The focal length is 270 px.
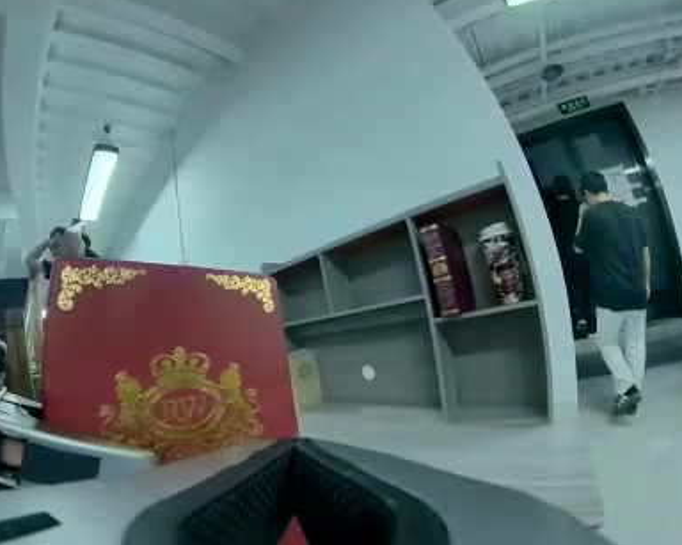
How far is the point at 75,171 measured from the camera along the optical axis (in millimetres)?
1861

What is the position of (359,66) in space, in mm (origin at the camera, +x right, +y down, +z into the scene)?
(92, -810, 946)

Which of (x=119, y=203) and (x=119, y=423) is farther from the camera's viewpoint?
(x=119, y=203)

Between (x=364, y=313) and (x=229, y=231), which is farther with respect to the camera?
(x=229, y=231)

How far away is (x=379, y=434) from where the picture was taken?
63.3cm

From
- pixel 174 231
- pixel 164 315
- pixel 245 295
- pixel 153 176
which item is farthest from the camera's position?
pixel 153 176

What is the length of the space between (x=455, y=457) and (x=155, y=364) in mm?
575

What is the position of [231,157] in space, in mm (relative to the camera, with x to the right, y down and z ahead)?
(-602, -672, 1404)

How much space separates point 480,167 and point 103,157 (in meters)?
2.37

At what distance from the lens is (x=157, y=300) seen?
0.515ft

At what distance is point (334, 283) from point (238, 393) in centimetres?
71.3

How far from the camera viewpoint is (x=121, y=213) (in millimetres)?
2720

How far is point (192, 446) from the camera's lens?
5.25 inches

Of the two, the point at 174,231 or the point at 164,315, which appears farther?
the point at 174,231

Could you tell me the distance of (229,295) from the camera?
0.654 feet

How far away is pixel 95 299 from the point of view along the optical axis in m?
0.13

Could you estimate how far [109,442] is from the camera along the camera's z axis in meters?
0.10

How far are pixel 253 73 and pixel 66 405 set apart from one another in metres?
1.78

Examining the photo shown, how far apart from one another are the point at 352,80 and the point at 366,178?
0.43 meters

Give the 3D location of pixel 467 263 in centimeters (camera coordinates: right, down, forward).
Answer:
(35.9, -2.9, 74.0)

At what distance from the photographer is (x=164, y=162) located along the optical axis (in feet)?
6.72

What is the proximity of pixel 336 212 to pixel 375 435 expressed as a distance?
2.481 ft

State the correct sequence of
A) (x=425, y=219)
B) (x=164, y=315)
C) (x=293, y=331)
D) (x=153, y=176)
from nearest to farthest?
(x=164, y=315), (x=425, y=219), (x=293, y=331), (x=153, y=176)
